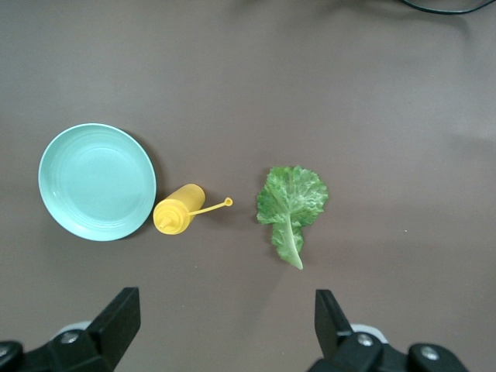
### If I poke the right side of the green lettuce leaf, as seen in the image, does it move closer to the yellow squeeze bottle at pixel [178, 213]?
Yes.

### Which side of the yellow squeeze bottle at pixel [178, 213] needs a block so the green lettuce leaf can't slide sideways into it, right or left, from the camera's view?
Right.

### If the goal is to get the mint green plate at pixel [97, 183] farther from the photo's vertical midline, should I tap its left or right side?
Right.

